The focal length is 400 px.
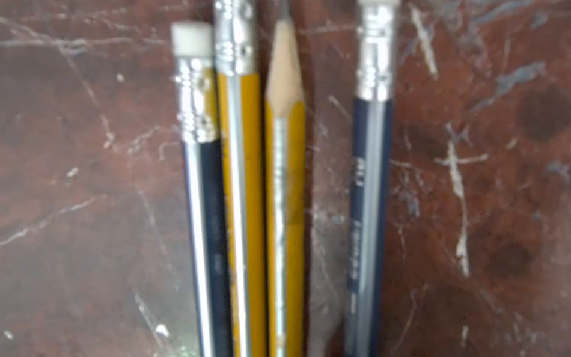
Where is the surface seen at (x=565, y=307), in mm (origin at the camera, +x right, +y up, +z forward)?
(59, -26, 76)

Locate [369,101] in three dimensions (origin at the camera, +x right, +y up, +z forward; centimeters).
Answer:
(1.5, 1.3, 7.0)

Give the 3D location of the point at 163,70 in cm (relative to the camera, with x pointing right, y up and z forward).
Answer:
(-2.3, 2.0, 8.5)

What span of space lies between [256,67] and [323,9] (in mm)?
15

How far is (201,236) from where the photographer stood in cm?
8.9

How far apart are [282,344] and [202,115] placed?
0.05 m

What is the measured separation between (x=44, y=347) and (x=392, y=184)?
10.3cm

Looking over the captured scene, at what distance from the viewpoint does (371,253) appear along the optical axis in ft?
0.26

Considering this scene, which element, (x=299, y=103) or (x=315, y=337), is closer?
(x=299, y=103)

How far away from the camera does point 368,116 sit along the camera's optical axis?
0.07m

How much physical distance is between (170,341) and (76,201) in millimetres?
39

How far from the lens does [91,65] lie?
90 millimetres

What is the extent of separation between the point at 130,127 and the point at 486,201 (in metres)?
0.07

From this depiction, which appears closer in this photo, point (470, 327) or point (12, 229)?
point (470, 327)

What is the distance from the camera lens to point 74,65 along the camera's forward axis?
0.09m

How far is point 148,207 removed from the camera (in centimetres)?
9.9

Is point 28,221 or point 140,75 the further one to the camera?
point 28,221

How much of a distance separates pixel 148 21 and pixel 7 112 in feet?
0.13

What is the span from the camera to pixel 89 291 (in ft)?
0.37

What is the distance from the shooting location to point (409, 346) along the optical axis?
91 millimetres

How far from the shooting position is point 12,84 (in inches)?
3.83
